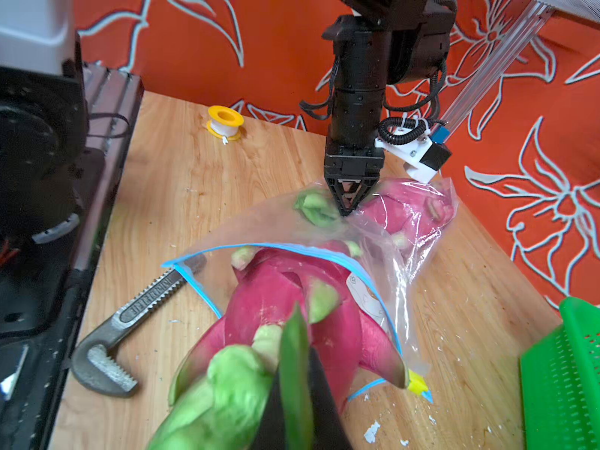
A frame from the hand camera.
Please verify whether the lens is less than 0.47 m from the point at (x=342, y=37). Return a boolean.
true
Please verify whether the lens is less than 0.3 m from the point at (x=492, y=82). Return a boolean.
false
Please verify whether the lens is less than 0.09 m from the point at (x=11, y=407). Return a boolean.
false
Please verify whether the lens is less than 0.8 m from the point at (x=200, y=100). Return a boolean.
true
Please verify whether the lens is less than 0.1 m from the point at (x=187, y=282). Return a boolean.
false
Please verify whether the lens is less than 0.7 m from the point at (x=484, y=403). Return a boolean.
true
